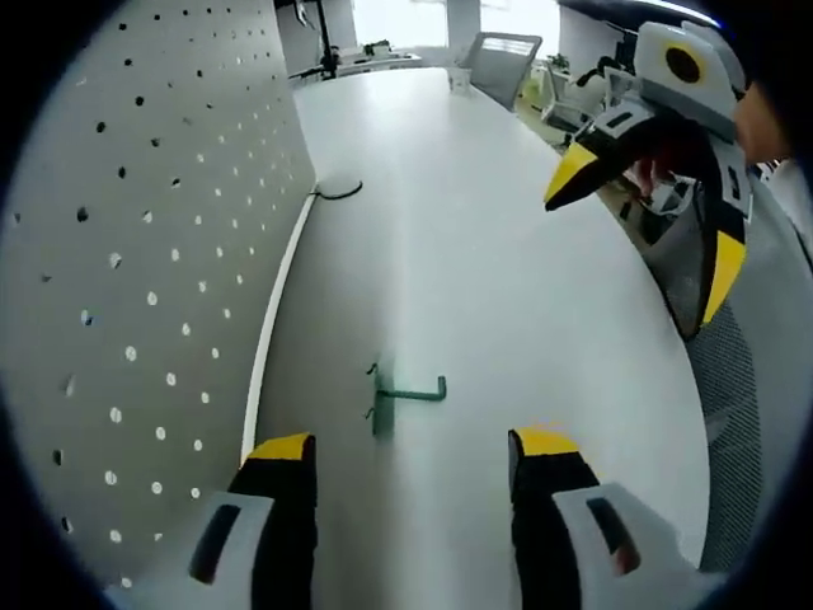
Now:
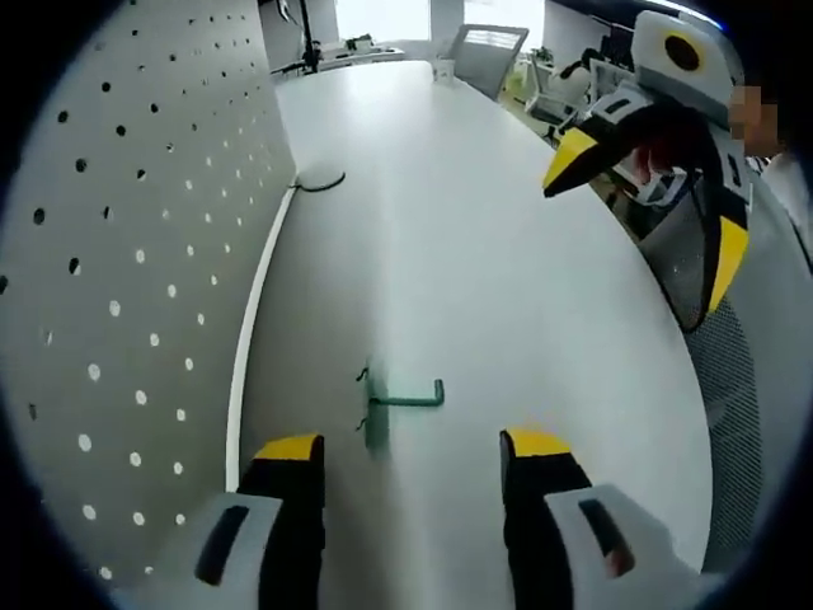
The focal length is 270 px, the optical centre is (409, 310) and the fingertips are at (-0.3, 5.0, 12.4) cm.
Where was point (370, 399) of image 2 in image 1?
[377, 391]
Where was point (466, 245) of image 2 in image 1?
[475, 253]
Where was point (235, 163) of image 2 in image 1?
[259, 172]
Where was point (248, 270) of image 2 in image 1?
[270, 273]
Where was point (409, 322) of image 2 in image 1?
[418, 323]
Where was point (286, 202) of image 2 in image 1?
[306, 209]
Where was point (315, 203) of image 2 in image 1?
[333, 211]
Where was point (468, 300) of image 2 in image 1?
[474, 305]
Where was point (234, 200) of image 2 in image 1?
[258, 207]
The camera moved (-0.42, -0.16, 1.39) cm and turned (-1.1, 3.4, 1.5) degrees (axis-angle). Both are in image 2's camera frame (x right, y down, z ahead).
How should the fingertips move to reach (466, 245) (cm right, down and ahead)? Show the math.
Same point in image 1: (475, 253)
Lens distortion: small
Without the rotation = (475, 253) rotated by (1.1, -3.4, -1.5) degrees = (457, 247)
Disparity in x = 457 - 466 = -9 px, too small to triangulate
Estimated depth ~ 19.9 cm
Right of the camera ~ 4.4 cm
Down from the camera ~ -4.9 cm
Offset = (right, down, depth) - fingertips = (4.4, -4.9, 19.9) - (-0.3, 5.0, 12.4) = (4.7, -9.9, 7.5) cm
Would closing now pinch that exact spot? no
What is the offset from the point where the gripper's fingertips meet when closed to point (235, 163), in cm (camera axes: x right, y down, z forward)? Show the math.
Same point in image 1: (259, 172)
Lens distortion: too large to triangulate
Estimated depth ~ 13.7 cm
Right of the camera ~ -12.1 cm
Down from the camera ~ -10.2 cm
Offset = (right, down, depth) - fingertips = (-12.1, -10.2, 13.7) - (-0.3, 5.0, 12.4) = (-11.8, -15.2, 1.3) cm
Would closing now pinch that exact spot? no
